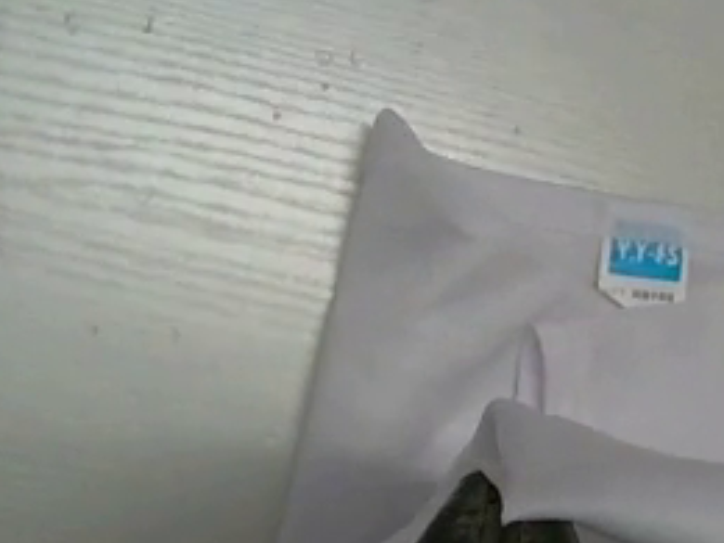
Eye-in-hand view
the spot at pixel column 123, row 176 z distance from camera - 27.8 cm
the spot at pixel column 522, row 213 depth from viewpoint - 29.1 cm
camera-to-spot at pixel column 366, row 296 distance - 28.4 cm
range to the spot at pixel column 368, row 502 - 28.0 cm
